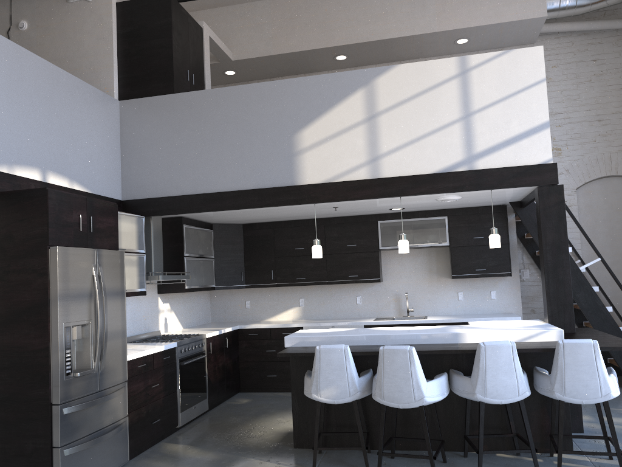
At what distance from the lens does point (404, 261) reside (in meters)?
7.42

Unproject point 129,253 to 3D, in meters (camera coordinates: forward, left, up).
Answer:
(5.25, 1.77, -0.12)

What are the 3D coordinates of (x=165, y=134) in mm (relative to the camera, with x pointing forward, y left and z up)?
(5745, 1552, 1142)

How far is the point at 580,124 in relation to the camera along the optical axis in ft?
24.3

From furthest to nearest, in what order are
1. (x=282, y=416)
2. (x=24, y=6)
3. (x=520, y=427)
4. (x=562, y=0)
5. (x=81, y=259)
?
1. (x=562, y=0)
2. (x=24, y=6)
3. (x=282, y=416)
4. (x=520, y=427)
5. (x=81, y=259)

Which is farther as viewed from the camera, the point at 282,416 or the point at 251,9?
the point at 251,9

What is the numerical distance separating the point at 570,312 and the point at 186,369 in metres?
3.76

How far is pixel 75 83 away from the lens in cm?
515

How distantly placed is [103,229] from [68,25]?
3028mm

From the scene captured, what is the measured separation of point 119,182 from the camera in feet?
19.0

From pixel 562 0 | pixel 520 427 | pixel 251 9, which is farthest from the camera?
pixel 251 9

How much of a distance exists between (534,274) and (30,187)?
6.23 metres

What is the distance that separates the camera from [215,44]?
7.12 meters

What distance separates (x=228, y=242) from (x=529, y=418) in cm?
452

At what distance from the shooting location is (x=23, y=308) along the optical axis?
12.4 feet

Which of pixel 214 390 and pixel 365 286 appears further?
pixel 365 286

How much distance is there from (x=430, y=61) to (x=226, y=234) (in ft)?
11.9

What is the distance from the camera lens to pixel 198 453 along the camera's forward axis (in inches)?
183

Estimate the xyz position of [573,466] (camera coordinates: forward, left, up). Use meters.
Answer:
(3.94, -1.92, -1.64)

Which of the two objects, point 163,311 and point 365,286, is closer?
point 163,311

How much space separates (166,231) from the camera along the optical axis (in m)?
6.49

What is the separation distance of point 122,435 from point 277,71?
5.70 metres

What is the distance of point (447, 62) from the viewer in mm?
5148
